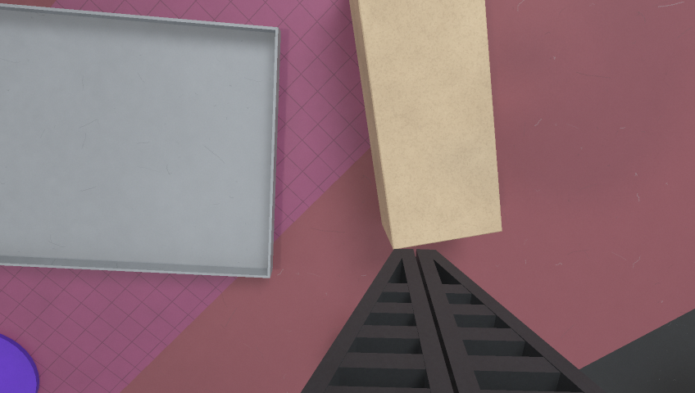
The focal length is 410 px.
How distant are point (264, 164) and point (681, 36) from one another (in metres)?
0.366

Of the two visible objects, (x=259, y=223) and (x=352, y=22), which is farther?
(x=259, y=223)

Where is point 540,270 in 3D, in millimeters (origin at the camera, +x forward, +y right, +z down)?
(381, 182, 70)

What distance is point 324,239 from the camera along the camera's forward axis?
1.195ft

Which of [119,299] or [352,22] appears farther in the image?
[119,299]

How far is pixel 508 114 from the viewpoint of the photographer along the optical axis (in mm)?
347

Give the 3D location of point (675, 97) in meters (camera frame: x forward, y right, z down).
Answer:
(0.350, 0.284, -0.086)

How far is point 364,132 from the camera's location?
0.343m

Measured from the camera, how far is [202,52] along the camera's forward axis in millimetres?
320

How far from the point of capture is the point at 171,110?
329 mm

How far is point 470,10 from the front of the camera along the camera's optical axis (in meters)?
0.263

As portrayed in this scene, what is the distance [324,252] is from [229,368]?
0.149 m

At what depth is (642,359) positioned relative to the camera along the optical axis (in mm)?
1170

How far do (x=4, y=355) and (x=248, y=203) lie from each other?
10.55 inches

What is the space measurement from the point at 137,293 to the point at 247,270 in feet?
0.346

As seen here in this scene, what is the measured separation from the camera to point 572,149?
0.356m

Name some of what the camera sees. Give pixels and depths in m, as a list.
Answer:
- tray (137, 142): 0.333 m
- box (429, 117): 0.278 m

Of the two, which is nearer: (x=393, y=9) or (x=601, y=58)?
(x=393, y=9)
